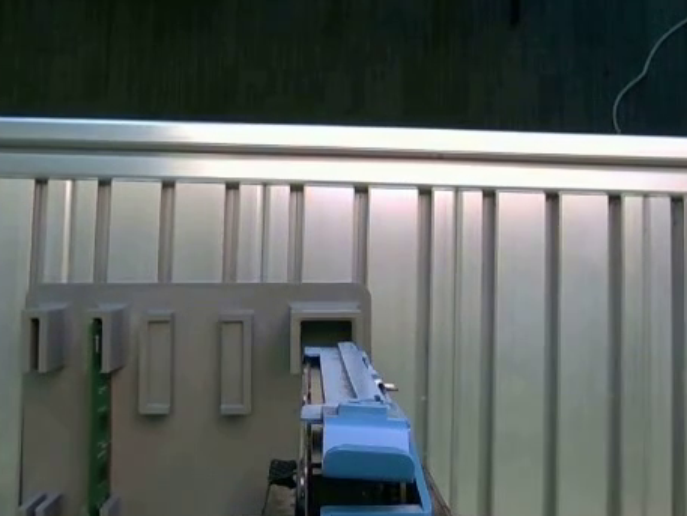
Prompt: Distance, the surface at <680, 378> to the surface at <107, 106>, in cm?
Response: 112.7 cm

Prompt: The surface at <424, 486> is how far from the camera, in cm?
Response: 11.8 cm

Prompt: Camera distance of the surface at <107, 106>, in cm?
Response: 118.0 cm

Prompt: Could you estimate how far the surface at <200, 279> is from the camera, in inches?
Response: 14.2 in

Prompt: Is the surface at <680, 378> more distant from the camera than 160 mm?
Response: yes

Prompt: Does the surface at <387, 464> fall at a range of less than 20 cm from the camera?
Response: yes

